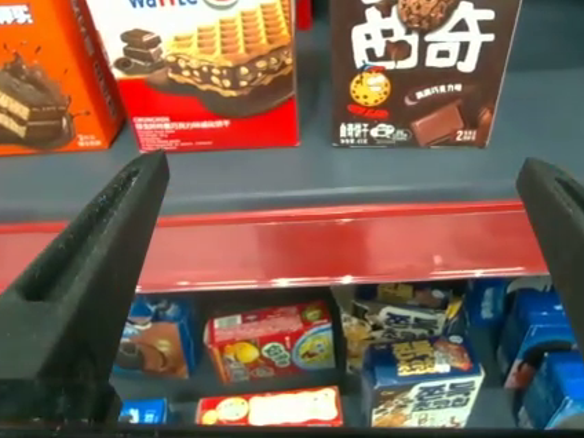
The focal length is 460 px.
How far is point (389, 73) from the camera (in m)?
0.236
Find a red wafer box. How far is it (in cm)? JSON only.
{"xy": [299, 408], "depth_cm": 46.0}
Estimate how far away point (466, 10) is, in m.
0.213
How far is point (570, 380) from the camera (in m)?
0.438
